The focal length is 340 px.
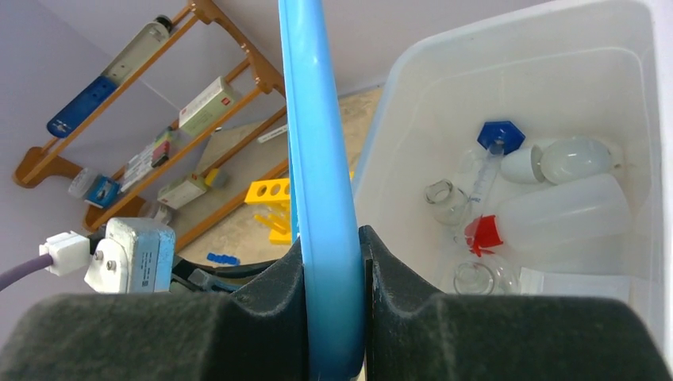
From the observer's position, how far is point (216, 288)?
0.24 meters

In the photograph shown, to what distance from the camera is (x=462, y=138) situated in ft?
1.49

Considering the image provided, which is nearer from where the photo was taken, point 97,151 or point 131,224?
point 131,224

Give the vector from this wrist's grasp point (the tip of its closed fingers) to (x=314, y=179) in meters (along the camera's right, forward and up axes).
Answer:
(-0.008, -0.036, 0.021)

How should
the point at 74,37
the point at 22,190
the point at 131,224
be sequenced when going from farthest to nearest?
the point at 74,37 > the point at 22,190 > the point at 131,224

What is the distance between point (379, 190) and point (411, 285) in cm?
29.4

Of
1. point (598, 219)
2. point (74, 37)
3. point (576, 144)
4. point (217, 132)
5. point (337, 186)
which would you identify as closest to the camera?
point (337, 186)

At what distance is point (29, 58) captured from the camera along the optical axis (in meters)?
0.69

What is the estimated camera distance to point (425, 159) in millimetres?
429

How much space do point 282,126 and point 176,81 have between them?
0.32 meters

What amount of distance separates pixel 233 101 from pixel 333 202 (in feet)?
1.87

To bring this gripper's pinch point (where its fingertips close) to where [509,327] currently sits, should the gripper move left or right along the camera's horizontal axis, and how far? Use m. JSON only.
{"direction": "right", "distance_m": 0.017}

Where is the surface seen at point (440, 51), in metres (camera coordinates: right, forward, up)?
(0.103, 0.357, 0.151)

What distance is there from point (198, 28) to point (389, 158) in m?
0.53

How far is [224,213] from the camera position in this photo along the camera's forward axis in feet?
2.35

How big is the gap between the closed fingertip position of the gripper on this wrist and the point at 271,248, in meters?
0.48

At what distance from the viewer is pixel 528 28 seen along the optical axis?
1.004 ft

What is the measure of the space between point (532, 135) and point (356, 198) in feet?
0.76

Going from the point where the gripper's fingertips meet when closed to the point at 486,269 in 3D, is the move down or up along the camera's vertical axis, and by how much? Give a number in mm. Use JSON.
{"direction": "down", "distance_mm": 63}

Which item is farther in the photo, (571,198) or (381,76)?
(381,76)

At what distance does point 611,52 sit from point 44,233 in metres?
0.94

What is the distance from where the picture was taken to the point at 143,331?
3.2 cm

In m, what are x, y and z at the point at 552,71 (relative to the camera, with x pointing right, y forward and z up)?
(0.202, 0.326, 0.119)

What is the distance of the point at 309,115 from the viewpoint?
122 mm

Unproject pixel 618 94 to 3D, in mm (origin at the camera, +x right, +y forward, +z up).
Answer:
(254, 312, 93)

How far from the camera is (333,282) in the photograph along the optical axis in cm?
9.8

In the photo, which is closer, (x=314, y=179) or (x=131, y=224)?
(x=314, y=179)
